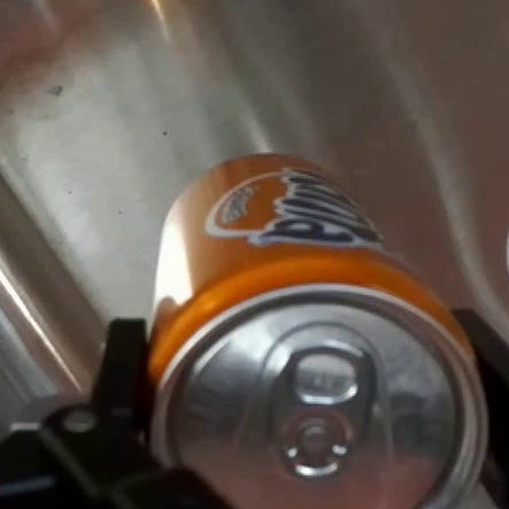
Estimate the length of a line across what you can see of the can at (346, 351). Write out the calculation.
Actual span ≈ 5.2 cm
Edges: (149, 351), (471, 351)
Apparent span = 471 - 149 = 322 px
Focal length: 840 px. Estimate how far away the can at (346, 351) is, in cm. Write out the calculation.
Distance = focal length · actual span / apparent span = 840 · 5.2 / 322 = 13.6 cm
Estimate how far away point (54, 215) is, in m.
0.283
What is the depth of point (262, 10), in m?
0.264
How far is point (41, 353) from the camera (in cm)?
28.6
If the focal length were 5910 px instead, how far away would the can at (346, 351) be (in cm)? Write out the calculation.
Distance = focal length · actual span / apparent span = 5910 · 5.2 / 322 = 95.4 cm
